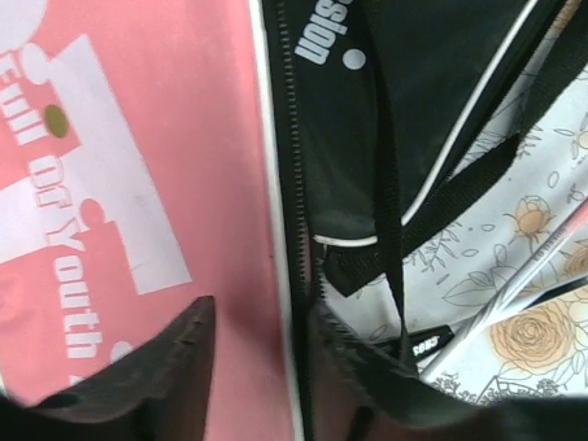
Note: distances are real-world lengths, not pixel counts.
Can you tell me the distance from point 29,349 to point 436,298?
0.619ft

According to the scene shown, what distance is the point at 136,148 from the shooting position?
0.156 m

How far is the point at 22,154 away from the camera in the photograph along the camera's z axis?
181mm

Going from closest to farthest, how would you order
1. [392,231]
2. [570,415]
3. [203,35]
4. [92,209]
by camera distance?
[570,415], [203,35], [92,209], [392,231]

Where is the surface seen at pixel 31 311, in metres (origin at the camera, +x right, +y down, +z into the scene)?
(-0.103, 0.036, 0.190)

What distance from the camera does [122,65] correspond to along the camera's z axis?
5.96 inches

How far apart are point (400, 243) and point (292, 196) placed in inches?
4.50

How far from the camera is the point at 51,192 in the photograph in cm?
17.8

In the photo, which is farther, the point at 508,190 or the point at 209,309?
the point at 508,190

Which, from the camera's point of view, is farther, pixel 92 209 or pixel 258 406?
pixel 92 209

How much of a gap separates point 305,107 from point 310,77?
16 millimetres

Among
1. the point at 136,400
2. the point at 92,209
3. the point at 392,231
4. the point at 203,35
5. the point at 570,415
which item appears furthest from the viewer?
the point at 392,231

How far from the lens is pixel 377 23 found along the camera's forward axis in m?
0.261

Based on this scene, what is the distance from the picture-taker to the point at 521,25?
25.5 cm

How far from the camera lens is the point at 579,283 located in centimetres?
24.5

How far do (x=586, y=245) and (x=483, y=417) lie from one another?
0.250 m

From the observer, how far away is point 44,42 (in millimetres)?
165

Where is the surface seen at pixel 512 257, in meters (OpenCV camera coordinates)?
(0.108, 0.019, 0.257)

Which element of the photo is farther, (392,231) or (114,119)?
(392,231)

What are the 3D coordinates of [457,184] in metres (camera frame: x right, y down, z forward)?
(0.078, -0.017, 0.248)

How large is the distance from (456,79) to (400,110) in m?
0.031

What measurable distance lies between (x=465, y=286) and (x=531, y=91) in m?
0.101

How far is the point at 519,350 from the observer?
0.825 ft
